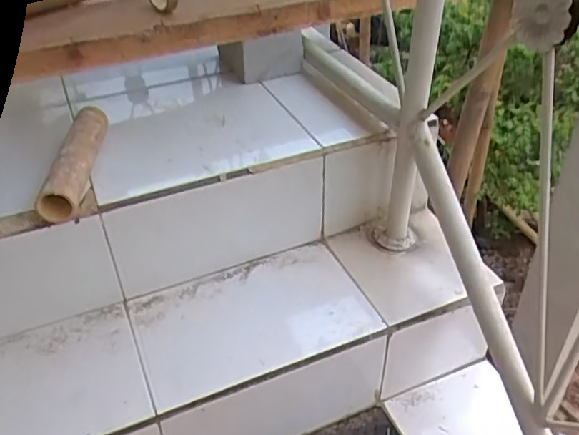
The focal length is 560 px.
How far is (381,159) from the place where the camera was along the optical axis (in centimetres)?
106.6

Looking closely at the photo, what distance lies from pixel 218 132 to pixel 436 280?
1.637ft

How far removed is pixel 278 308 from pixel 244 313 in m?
0.07

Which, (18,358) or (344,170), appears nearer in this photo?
(18,358)

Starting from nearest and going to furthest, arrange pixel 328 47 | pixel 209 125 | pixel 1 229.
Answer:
pixel 1 229 → pixel 209 125 → pixel 328 47

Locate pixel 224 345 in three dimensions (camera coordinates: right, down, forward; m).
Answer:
(-0.122, 0.238, 1.044)

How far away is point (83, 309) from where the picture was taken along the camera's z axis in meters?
0.95

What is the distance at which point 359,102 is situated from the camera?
3.606 ft

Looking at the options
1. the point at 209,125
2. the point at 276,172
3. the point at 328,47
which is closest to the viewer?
the point at 276,172

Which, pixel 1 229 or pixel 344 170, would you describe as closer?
pixel 1 229

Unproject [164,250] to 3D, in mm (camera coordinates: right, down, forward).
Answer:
(-225, 60, 1014)

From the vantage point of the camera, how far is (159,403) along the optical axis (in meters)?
0.98

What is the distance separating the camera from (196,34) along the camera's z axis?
43.37 inches

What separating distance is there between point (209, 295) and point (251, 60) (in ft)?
1.83

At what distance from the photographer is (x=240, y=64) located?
130.4 cm

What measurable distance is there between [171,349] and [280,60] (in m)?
0.65

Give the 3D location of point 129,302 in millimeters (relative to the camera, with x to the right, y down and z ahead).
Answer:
(-281, 150, 988)

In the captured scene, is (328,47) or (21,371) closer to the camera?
(21,371)

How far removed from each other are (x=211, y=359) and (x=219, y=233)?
232 millimetres

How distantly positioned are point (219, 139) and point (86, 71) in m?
0.34

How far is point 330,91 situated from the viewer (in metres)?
1.13

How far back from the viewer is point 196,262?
105.5cm

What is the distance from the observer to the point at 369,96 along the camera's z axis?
109.2 cm
